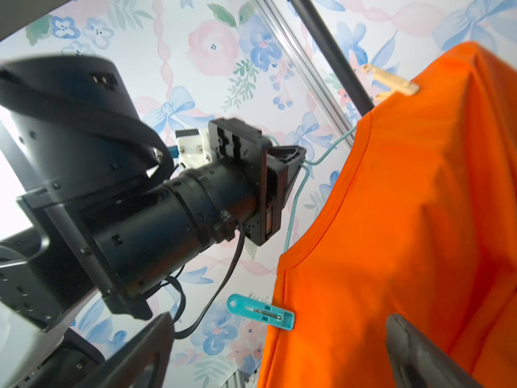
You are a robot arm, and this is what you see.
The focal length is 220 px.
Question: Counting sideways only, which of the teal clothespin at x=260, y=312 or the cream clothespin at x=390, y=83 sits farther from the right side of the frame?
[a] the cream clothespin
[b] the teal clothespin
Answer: b

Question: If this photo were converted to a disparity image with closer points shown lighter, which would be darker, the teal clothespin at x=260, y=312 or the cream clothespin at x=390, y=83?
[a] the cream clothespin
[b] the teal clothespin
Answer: a

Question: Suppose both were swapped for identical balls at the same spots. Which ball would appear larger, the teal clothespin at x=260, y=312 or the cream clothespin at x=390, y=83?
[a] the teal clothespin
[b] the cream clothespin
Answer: a

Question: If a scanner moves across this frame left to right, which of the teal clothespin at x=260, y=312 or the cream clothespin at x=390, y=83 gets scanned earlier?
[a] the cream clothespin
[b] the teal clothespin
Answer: b

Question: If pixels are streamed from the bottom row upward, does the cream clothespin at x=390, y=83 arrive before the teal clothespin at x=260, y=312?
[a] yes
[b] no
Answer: b

